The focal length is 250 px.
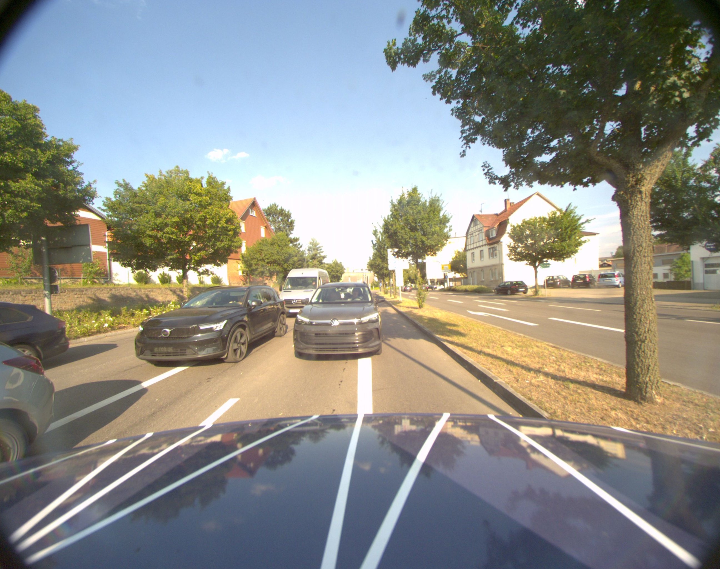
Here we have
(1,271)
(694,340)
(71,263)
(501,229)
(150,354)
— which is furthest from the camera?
(501,229)

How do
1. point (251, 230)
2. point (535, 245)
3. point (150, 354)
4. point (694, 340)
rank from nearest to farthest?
point (150, 354) → point (694, 340) → point (535, 245) → point (251, 230)

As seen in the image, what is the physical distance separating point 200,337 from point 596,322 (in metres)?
12.5

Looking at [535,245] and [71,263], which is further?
[535,245]

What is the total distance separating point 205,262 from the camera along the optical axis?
16.9 m

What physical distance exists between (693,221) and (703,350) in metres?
11.1

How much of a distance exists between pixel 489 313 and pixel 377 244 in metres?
12.8

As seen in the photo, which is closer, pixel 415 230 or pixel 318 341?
pixel 318 341

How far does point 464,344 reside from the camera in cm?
622

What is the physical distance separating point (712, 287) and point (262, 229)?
1910 inches

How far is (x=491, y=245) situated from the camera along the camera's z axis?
1393 inches

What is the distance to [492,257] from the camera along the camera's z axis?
118ft

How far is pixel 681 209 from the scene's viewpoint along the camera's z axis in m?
11.4

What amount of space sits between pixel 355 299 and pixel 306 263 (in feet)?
130

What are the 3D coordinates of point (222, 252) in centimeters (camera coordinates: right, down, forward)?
(-894, -225, 1625)

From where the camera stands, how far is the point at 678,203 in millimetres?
11175

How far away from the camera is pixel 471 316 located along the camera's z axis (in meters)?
11.6

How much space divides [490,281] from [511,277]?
3.90m

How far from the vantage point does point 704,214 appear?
35.7 feet

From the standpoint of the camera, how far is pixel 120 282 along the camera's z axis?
21.6 m

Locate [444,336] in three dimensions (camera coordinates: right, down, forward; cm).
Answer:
(232, 138, 706)

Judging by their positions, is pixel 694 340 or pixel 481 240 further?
pixel 481 240

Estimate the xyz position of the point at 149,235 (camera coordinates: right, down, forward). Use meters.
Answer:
(-10.43, -2.56, 12.43)
